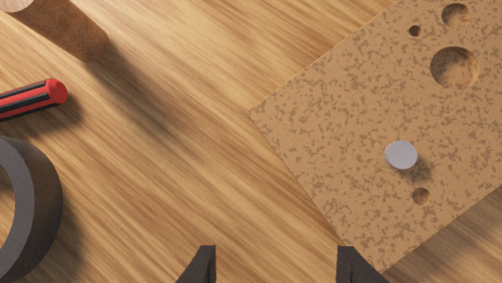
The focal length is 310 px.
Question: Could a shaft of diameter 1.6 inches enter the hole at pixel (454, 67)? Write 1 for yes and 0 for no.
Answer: 0

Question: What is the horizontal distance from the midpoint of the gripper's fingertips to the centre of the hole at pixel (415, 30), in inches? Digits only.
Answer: 6.0

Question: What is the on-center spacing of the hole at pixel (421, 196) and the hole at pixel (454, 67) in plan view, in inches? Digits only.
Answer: 3.1

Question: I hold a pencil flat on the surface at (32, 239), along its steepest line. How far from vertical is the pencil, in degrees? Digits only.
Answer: 0

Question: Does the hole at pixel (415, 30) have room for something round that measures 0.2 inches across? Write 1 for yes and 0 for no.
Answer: 1

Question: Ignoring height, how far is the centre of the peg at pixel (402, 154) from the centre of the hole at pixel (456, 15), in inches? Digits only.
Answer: 3.7

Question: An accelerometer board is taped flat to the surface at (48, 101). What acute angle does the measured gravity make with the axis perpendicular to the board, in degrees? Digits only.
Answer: 66

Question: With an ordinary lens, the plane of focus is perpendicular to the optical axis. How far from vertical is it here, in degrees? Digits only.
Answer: 78

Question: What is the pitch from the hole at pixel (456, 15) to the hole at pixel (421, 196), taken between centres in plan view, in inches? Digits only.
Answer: 4.4

